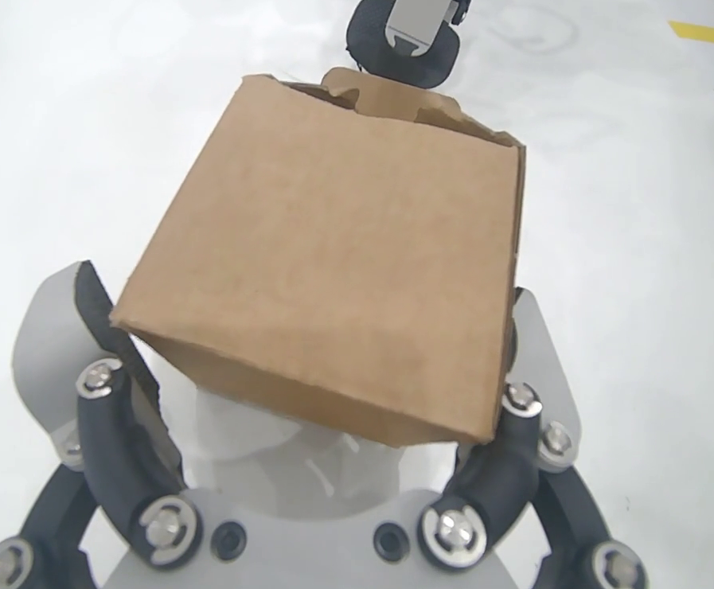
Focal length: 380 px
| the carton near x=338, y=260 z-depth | 8.1 cm |
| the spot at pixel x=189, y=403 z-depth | 14.1 cm |
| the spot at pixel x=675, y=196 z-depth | 22.4 cm |
